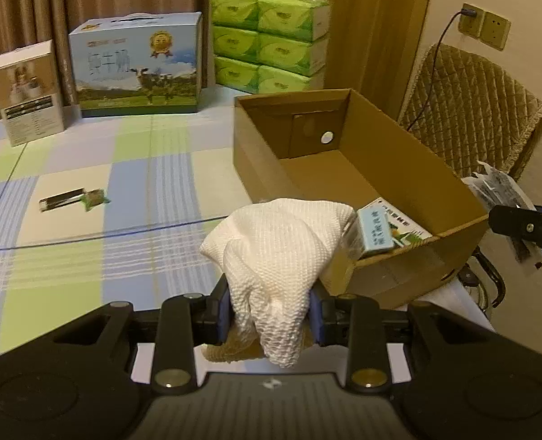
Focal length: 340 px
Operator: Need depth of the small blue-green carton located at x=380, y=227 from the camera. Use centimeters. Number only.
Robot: 28.1
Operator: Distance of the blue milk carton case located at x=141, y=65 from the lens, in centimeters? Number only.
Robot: 60.3
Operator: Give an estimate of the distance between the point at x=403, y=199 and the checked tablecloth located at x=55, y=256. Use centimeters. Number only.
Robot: 52.2
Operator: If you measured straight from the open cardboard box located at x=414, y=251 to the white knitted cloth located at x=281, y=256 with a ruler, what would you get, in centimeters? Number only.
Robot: 20.2
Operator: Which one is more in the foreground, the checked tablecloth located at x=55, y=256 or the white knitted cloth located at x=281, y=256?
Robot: white knitted cloth
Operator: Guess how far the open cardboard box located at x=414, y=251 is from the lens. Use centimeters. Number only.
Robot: 29.6
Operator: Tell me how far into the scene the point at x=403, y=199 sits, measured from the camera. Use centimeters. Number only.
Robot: 49.8
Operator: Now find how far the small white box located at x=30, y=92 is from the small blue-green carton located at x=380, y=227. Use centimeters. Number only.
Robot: 67.8
